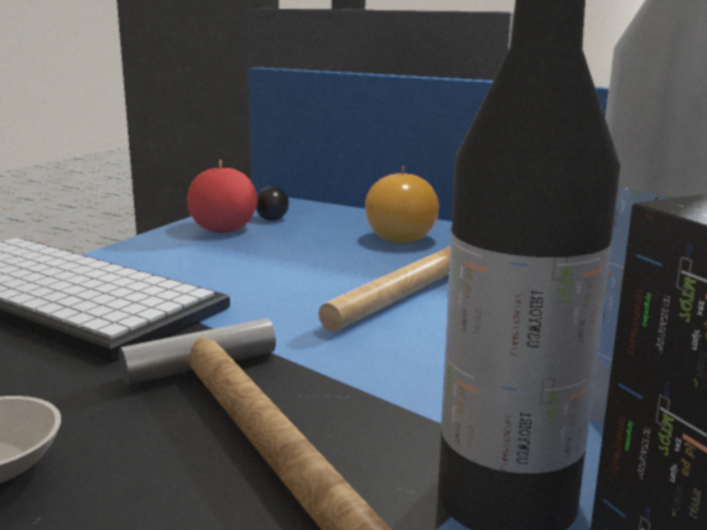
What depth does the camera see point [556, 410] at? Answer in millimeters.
358mm
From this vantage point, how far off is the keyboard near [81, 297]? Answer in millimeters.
645mm
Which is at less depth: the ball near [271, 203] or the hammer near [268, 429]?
the hammer
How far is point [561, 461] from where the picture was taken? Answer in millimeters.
370mm
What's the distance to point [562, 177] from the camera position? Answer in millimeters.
321mm
